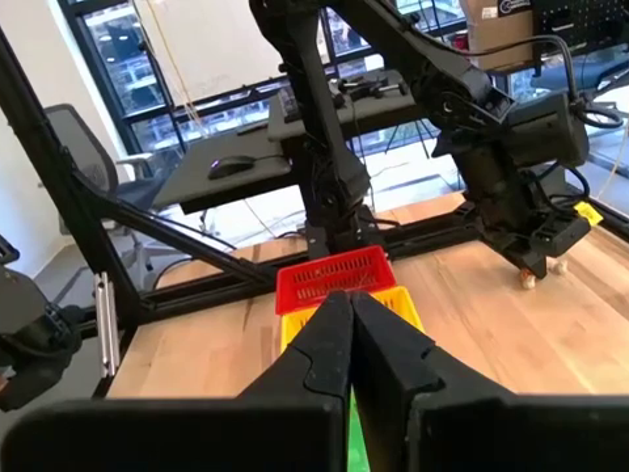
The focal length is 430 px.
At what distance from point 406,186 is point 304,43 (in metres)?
2.577

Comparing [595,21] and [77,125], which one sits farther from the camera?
[77,125]

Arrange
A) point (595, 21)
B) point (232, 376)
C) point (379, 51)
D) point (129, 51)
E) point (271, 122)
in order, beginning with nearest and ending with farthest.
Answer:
1. point (379, 51)
2. point (232, 376)
3. point (271, 122)
4. point (595, 21)
5. point (129, 51)

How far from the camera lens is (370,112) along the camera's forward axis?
3.291 ft

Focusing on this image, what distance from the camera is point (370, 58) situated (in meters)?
3.239

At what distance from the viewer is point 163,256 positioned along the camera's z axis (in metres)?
2.765

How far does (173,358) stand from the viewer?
0.590 metres

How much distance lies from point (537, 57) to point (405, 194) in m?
1.146

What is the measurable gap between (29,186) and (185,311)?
127.47 inches

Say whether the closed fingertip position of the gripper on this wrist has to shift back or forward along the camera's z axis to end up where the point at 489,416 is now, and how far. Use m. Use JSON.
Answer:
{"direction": "back", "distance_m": 0.071}

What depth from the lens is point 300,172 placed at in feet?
3.416

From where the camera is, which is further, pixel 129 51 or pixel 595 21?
pixel 129 51

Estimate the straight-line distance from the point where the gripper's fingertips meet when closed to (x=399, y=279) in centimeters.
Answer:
52.7

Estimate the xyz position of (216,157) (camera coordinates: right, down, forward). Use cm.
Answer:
(-29.3, -23.4, 127.0)

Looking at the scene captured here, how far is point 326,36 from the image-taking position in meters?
3.134

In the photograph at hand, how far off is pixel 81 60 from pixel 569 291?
3.603 metres

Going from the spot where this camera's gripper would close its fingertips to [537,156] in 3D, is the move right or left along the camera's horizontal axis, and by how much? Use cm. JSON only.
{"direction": "right", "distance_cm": 22.1}

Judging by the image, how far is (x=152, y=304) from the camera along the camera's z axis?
68.6 cm

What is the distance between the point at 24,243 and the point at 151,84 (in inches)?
60.00

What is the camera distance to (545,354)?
1.442 ft

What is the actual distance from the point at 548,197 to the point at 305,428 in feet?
1.729

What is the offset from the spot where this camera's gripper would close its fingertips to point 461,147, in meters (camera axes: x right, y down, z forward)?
(0.153, -0.117, 0.361)

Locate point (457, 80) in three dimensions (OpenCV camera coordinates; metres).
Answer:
(0.151, -0.164, 0.444)

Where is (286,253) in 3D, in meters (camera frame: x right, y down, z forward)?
(-0.051, 0.032, 0.777)

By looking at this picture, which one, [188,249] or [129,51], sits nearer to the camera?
[188,249]

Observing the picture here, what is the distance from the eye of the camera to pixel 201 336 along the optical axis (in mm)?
620

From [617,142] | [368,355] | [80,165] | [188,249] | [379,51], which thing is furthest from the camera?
[617,142]
